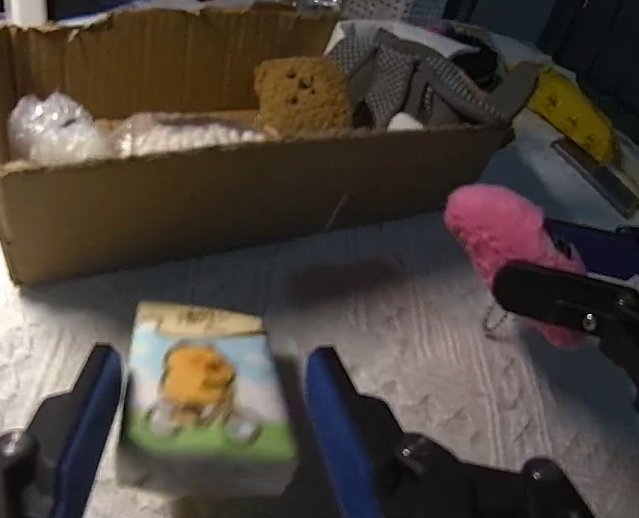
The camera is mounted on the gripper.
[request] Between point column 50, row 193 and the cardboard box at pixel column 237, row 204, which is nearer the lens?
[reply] point column 50, row 193
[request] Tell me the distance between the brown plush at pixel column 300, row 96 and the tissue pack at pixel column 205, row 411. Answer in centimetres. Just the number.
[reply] 18
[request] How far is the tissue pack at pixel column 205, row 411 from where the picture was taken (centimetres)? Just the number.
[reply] 11
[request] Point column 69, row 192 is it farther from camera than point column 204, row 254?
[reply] nope
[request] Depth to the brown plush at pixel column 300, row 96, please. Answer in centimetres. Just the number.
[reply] 23
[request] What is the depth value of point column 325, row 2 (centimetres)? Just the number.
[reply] 38
